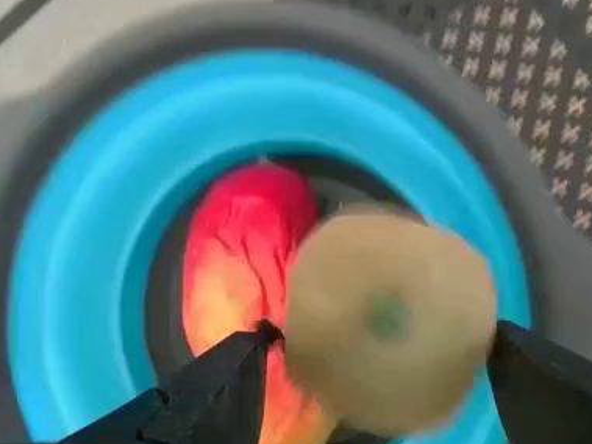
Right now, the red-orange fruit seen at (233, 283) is 8.6cm from the gripper tips.
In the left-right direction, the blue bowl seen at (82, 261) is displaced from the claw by 10.8cm left.
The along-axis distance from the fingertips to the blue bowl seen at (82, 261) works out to 9.0cm.
